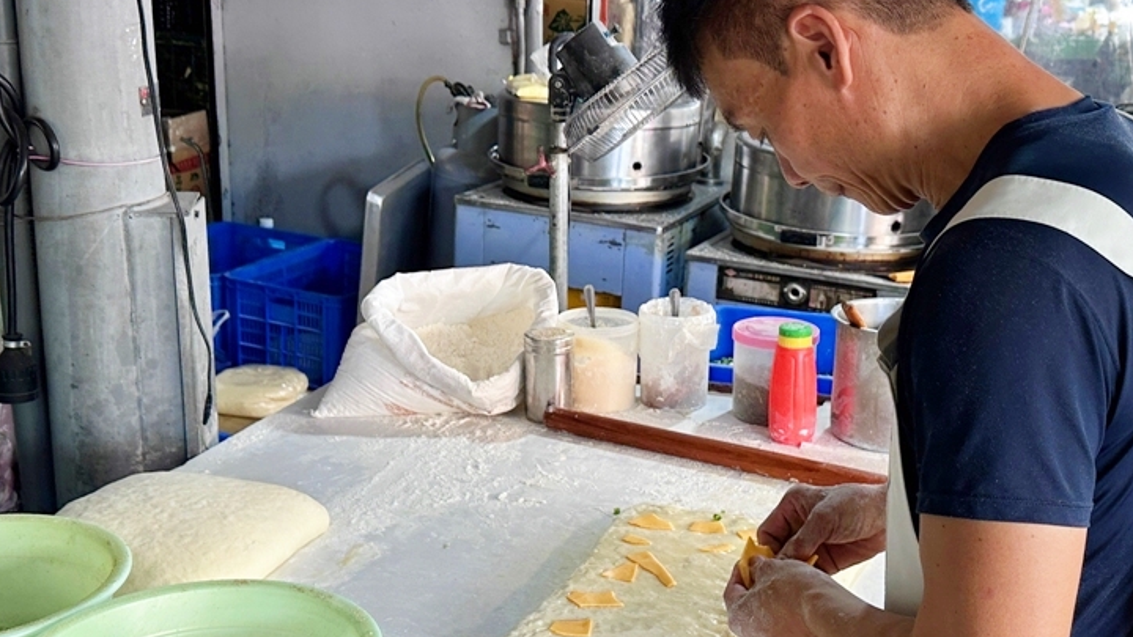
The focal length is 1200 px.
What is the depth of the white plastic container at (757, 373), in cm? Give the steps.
Opposite edges: (779, 313), (741, 421)
Physical size ≈ 22.5 cm
Size in pixels = √((779 − 741)² + (421 − 313)²) = 114 px
Depth = focal length × physical size ÷ size in pixels = 1200 × 22.5 ÷ 114 = 236.8 cm
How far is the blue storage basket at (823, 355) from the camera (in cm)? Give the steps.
Opposite edges: (711, 352), (834, 352)
Physical size ≈ 27.3 cm
Size in pixels = 834 − 711 = 123 px
Depth = focal length × physical size ÷ size in pixels = 1200 × 27.3 ÷ 123 = 266.3 cm
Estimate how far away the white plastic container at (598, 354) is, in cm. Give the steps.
Opposite edges: (601, 307), (600, 414)
Physical size ≈ 20.8 cm
Size in pixels = √((601 − 600)² + (414 − 307)²) = 107 px
Depth = focal length × physical size ÷ size in pixels = 1200 × 20.8 ÷ 107 = 233.3 cm
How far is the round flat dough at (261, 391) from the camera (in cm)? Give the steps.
Opposite edges: (215, 390), (307, 390)
Physical size ≈ 26.1 cm
Size in pixels = 307 − 215 = 92 px
Depth = focal length × physical size ÷ size in pixels = 1200 × 26.1 ÷ 92 = 340.4 cm
